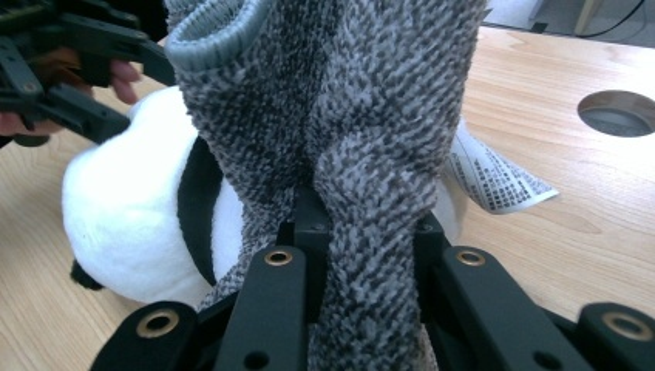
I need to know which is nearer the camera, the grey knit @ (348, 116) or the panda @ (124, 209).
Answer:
The grey knit.
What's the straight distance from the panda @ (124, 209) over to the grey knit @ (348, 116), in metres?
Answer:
0.112 metres.
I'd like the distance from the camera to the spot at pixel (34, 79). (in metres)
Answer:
0.186 metres.
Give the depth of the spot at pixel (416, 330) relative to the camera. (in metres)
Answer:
0.073 metres.
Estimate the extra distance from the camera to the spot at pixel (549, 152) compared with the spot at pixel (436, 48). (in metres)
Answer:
0.166 metres.
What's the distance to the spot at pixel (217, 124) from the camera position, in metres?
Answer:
0.079 metres.
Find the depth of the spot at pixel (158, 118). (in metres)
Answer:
0.167 metres.
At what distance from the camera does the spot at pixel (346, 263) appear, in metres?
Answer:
0.073 metres.
